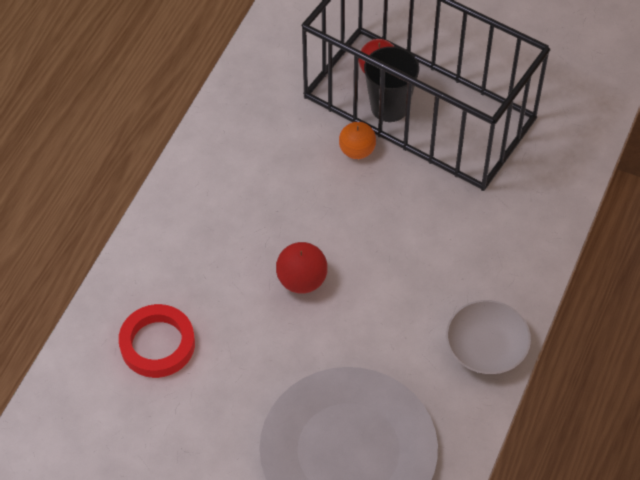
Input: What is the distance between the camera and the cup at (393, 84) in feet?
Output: Maybe 7.9 feet.
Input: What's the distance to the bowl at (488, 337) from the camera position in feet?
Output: 7.1 feet from the camera.
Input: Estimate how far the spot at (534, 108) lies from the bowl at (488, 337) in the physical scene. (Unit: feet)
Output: roughly 1.4 feet
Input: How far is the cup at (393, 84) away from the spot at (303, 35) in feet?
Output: Approximately 0.7 feet.
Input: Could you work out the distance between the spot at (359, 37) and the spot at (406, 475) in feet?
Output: About 2.7 feet.
